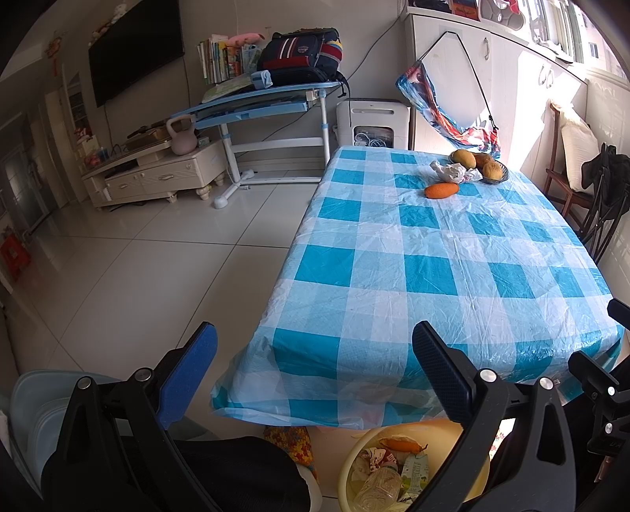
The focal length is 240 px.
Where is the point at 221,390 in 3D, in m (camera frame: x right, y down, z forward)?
(-0.110, 0.160, 0.242)

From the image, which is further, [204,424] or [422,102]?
[422,102]

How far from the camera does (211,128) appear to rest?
1303 millimetres

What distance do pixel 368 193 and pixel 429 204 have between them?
0.320 ft

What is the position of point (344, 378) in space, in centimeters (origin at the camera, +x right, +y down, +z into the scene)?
(2.7, 10.6, 18.9)

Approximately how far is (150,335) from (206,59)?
138.1 cm

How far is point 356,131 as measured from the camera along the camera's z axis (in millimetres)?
1094

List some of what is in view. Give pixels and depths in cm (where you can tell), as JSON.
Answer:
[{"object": "checked table", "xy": [452, 252], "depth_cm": 25.2}, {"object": "crumpled white wrapper", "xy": [452, 171], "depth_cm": 33.5}, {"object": "blue desk", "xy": [259, 102], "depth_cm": 91.5}, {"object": "yellow basin", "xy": [350, 464]}, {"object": "orange peel", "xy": [403, 445], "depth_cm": 37.2}]

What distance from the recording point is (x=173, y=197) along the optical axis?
1.411 meters

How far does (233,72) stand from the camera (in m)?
1.022

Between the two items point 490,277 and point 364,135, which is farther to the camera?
point 364,135

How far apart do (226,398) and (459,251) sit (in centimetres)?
32.5

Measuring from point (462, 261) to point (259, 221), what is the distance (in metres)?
0.993

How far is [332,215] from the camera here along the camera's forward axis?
32.3cm

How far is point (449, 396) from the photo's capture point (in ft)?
0.215

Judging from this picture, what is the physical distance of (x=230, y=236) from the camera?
106.0 centimetres

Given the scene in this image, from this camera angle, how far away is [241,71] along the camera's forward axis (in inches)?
40.52

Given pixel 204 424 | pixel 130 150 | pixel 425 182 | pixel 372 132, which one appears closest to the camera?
pixel 425 182
